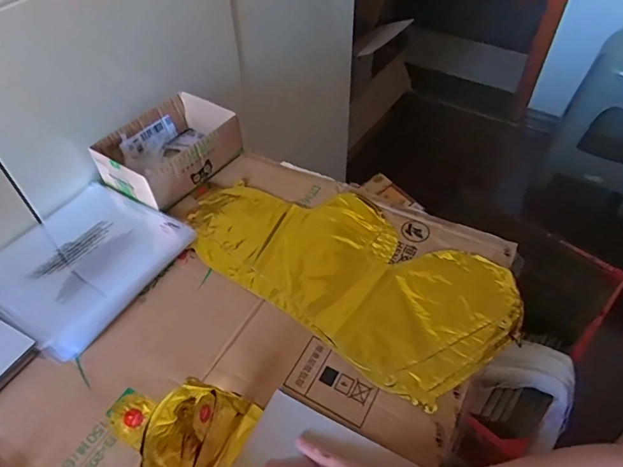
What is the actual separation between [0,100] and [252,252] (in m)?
0.382

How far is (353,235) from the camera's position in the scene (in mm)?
617

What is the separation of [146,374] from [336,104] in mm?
1131

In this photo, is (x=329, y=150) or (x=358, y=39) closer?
(x=329, y=150)

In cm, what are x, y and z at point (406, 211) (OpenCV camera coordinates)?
(13.7, -3.2, 65.3)

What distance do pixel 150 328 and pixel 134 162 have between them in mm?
284

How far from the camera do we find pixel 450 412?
462mm

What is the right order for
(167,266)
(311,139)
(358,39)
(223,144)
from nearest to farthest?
(167,266)
(223,144)
(311,139)
(358,39)

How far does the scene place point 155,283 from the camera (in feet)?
1.870

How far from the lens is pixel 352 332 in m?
0.522

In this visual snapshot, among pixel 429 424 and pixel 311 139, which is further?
pixel 311 139

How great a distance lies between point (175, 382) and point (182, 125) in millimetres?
447

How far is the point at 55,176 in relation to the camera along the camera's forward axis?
0.655 meters

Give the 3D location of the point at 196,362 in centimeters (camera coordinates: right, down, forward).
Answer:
(-12.6, 14.2, 49.5)

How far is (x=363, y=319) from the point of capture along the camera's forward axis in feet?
1.751

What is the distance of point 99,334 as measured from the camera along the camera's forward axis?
0.519m

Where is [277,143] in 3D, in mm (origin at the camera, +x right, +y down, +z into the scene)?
(-107, -283, 1419)

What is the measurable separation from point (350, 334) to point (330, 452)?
0.131m

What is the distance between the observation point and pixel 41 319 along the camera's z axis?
0.522 m

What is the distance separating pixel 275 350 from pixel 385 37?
1.466 meters

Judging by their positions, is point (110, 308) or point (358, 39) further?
point (358, 39)

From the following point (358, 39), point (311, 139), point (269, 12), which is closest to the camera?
point (269, 12)

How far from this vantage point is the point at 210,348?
19.93 inches
